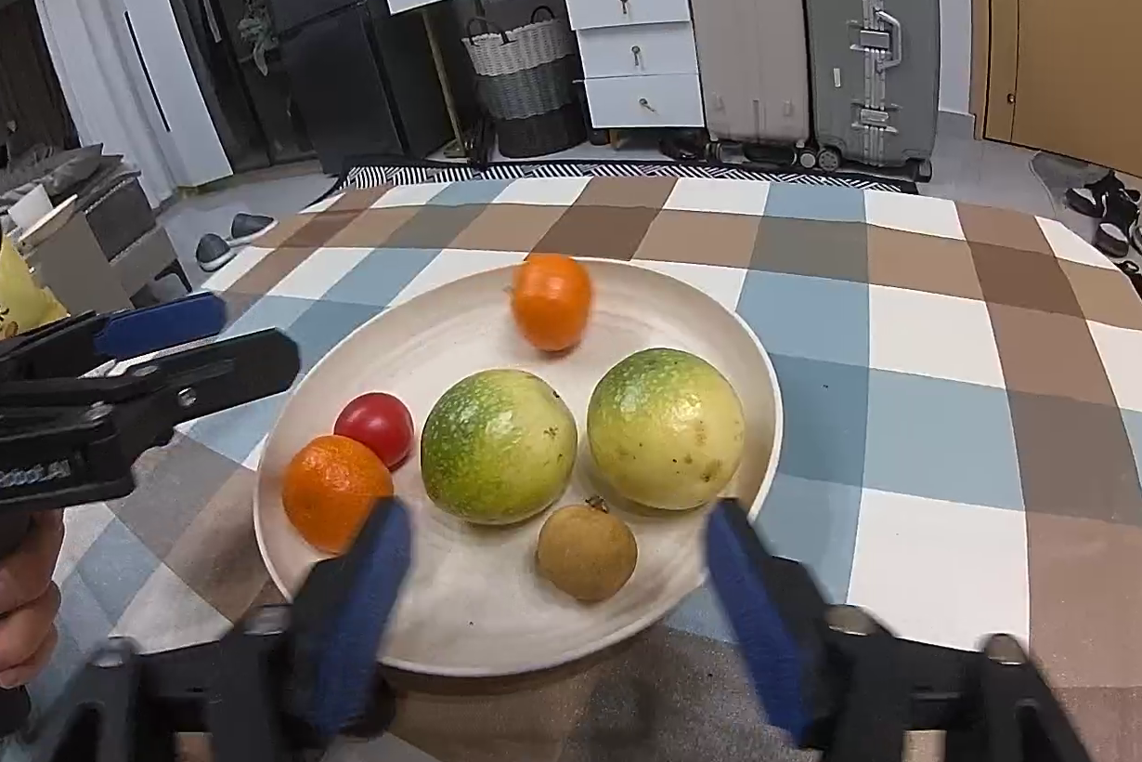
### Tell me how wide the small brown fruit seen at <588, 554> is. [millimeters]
32 millimeters.

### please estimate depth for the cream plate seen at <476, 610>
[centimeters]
18.5 centimeters.

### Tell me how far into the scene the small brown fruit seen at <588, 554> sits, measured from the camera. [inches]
6.5 inches.

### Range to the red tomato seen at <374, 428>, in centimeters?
22.0 centimeters.

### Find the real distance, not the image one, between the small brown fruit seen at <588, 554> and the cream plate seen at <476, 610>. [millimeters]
51 millimeters.

